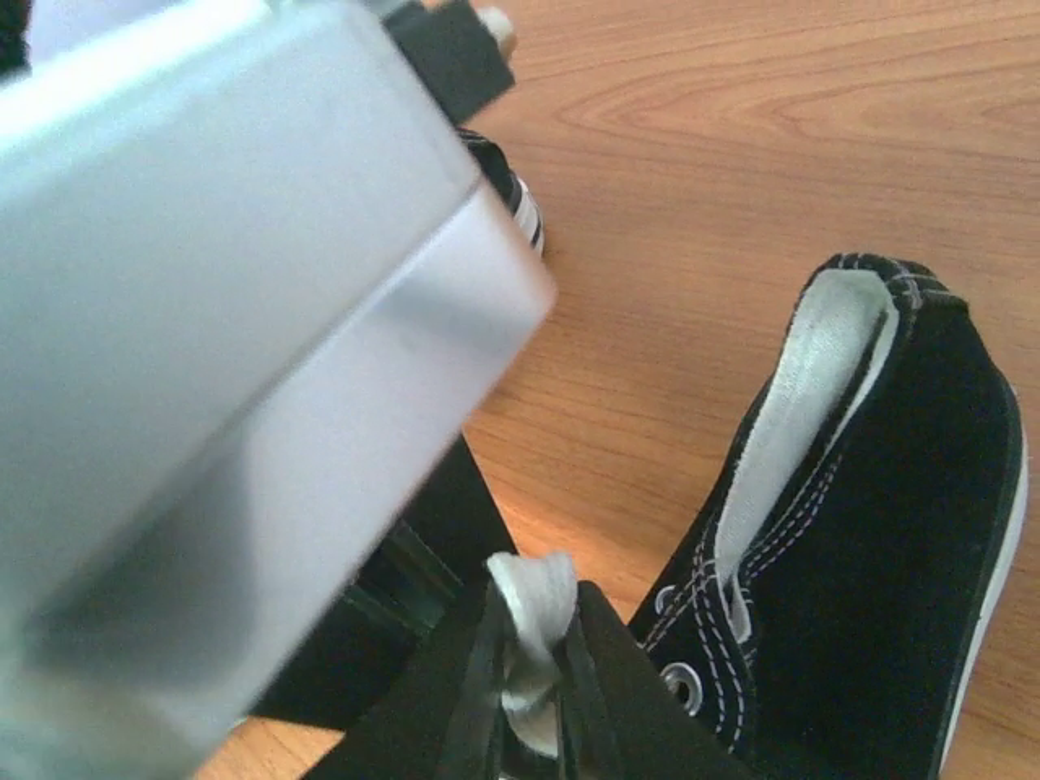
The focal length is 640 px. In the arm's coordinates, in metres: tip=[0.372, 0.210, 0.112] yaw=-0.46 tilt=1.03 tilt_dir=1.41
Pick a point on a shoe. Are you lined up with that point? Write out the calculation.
Shoe: pixel (814, 621)
Where the gripper would land if lowered straight down: (527, 614)
Offset right in the image ≈ 0.037 m
Offset up in the image ≈ 0.007 m
Image right, in the arm's axes = (cos(yaw), sin(yaw)) = (cos(-0.46), sin(-0.46)) = (0.896, -0.444)
Image up, in the arm's axes = (-sin(yaw), cos(yaw)) = (0.444, 0.896)
Move = offset right × image right + offset up × image up = 0.037 × (0.896, -0.444) + 0.007 × (0.444, 0.896) = (0.036, -0.010) m
Target = tip + move = (0.372, 0.210) + (0.036, -0.010) = (0.408, 0.200) m
Length of the move = √(0.036² + (-0.010)²) = 0.037 m
Lined up (within 0.02 m)? 0.037 ≥ 0.02, so no
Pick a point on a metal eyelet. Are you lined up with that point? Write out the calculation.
Metal eyelet: pixel (667, 592)
Where the gripper would land if lowered straight down: (527, 614)
Offset right in the image ≈ 0.007 m
Offset up in the image ≈ 0.013 m
Image right, in the arm's axes = (cos(yaw), sin(yaw)) = (cos(-0.46), sin(-0.46)) = (0.896, -0.444)
Image up, in the arm's axes = (-sin(yaw), cos(yaw)) = (0.444, 0.896)
Move = offset right × image right + offset up × image up = 0.007 × (0.896, -0.444) + 0.013 × (0.444, 0.896) = (0.012, 0.009) m
Target = tip + move = (0.372, 0.210) + (0.012, 0.009) = (0.384, 0.219) m
Length of the move = √(0.012² + 0.009²) = 0.015 m
Lined up (within 0.02 m)? 0.015 < 0.02, so yes
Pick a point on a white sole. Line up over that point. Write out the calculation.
White sole: pixel (1005, 567)
Where the gripper would land if lowered straight down: (527, 614)
Offset right in the image ≈ 0.078 m
Offset up in the image ≈ 0.020 m
Image right, in the arm's axes = (cos(yaw), sin(yaw)) = (cos(-0.46), sin(-0.46)) = (0.896, -0.444)
Image up, in the arm's axes = (-sin(yaw), cos(yaw)) = (0.444, 0.896)
Move = offset right × image right + offset up × image up = 0.078 × (0.896, -0.444) + 0.020 × (0.444, 0.896) = (0.079, -0.017) m
Target = tip + move = (0.372, 0.210) + (0.079, -0.017) = (0.451, 0.193) m
Length of the move = √(0.079² + (-0.017)²) = 0.081 m
Lined up before moving (within 0.02 m)? 0.081 ≥ 0.02, so no
